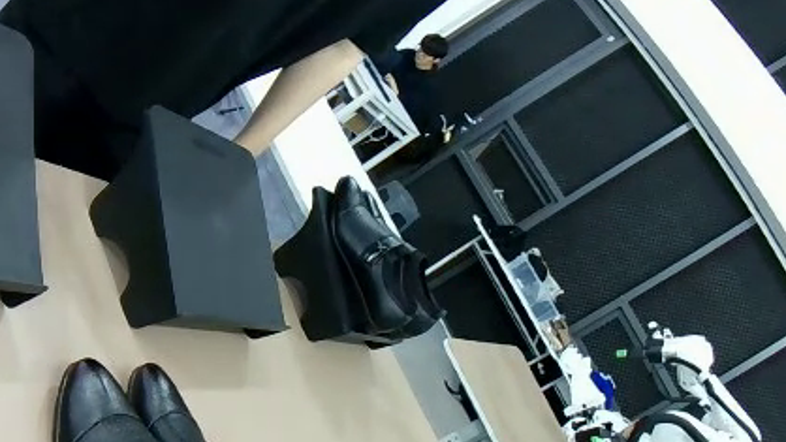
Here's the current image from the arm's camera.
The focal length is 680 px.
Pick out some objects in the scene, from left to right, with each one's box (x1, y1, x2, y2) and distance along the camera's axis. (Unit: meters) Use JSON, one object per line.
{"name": "black plastic step stool", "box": [90, 107, 288, 337], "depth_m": 0.703}
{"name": "black plastic step stool", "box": [275, 186, 399, 348], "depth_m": 1.017}
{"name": "black leather shoe", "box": [331, 177, 412, 335], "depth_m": 1.041}
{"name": "black leather shoe", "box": [399, 245, 446, 339], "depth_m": 1.105}

